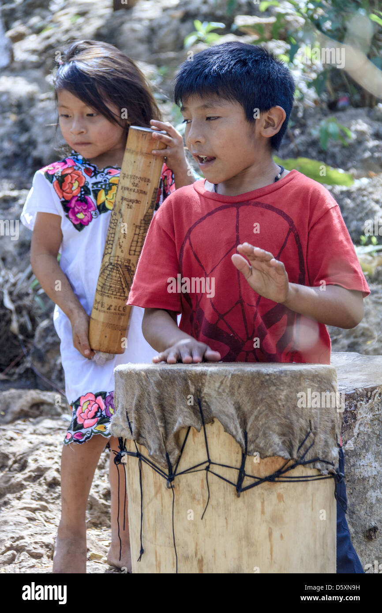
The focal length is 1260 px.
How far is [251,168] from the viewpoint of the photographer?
11.9 feet

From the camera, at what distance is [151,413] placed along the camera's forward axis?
9.82 feet

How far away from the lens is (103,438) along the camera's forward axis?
4543 mm

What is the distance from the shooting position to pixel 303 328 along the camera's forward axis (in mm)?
3479

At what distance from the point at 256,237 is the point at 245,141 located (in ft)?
0.96

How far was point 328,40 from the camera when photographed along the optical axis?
348 inches

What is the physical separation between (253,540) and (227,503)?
0.10 meters

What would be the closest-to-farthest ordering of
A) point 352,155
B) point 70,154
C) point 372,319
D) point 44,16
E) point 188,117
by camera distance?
1. point 188,117
2. point 70,154
3. point 372,319
4. point 352,155
5. point 44,16

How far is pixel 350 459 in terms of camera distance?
4.62m

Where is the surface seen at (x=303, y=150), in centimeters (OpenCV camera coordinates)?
(101, -141, 1130)

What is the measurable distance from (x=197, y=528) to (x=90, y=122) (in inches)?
83.6

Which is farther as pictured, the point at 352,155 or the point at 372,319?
the point at 352,155

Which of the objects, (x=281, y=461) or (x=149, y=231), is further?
(x=149, y=231)

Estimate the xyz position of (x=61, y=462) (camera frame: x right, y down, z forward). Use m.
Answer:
(-0.47, 0.57, 4.57)

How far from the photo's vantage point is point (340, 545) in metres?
3.43

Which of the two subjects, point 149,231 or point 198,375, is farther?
point 149,231

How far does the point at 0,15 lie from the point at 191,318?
569 inches

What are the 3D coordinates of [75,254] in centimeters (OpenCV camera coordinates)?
(-45, -20, 487)

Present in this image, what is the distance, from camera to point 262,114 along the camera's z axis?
140 inches

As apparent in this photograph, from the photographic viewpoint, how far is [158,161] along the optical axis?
4.41 m

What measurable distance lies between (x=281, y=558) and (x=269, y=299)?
788mm

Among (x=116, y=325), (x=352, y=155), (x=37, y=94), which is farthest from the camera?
(x=37, y=94)

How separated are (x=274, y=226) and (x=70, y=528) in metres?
1.60
